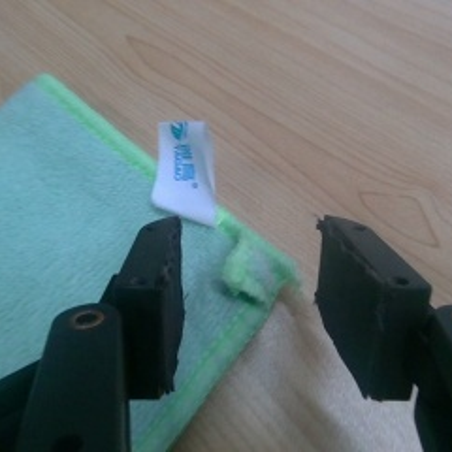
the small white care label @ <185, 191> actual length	1.4 inches
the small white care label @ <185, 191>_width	0.8 inches
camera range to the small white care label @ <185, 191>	5.8 inches
